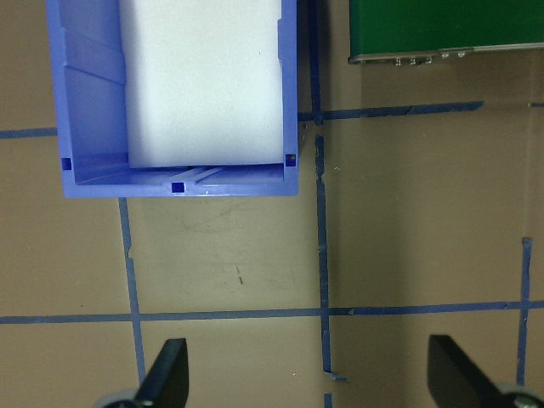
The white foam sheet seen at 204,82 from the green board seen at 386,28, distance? 0.192 m
